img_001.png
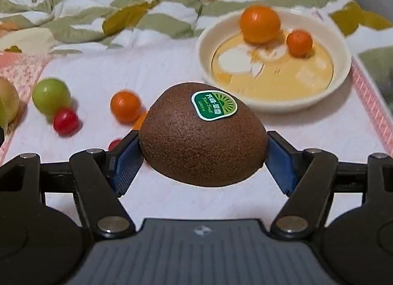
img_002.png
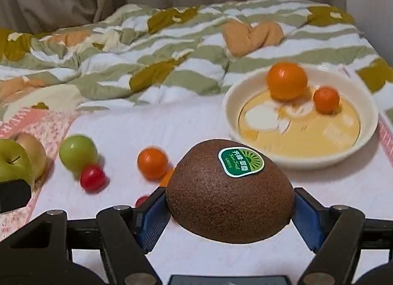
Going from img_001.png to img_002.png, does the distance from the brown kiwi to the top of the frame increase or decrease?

Increase

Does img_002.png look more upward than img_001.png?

Yes

